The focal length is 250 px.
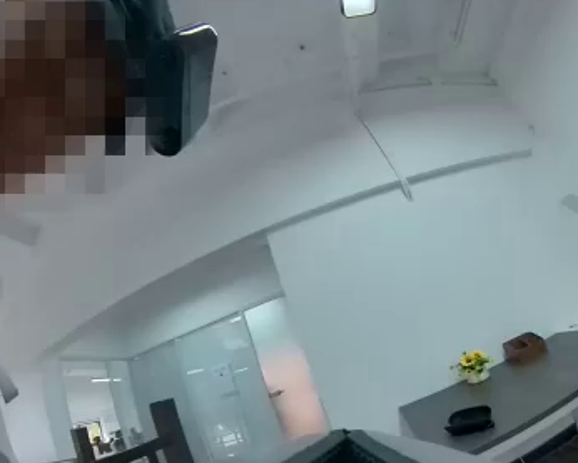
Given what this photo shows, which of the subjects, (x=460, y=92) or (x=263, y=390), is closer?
(x=460, y=92)

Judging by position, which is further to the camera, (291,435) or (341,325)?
(291,435)

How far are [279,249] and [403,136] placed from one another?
4.010 ft

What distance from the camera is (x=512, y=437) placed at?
1.203 ft

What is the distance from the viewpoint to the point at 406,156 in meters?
1.691

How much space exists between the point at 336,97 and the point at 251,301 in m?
2.552

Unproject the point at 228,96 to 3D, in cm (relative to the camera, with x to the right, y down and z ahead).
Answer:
(-50.8, -109.5, 207.4)

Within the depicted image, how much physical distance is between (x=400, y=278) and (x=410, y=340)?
0.374m

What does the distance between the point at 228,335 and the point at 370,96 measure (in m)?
3.178

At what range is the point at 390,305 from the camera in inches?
52.17

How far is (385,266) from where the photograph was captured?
1432mm

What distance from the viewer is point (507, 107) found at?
169.5 centimetres

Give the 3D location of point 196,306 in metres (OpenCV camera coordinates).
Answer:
(-1.353, 1.010, 3.515)

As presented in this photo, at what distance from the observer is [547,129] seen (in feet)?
4.552

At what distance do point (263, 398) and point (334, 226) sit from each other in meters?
2.518

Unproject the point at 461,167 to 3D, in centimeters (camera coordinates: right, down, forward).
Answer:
(119.0, -52.2, 158.6)

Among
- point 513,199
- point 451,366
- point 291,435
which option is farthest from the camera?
point 291,435

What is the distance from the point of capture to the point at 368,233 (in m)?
1.553

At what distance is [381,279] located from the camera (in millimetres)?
1402

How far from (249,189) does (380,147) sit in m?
0.968

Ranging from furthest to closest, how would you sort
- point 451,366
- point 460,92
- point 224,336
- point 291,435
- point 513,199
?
point 224,336
point 291,435
point 460,92
point 513,199
point 451,366

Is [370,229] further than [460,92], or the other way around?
[460,92]

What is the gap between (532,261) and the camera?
118.1cm
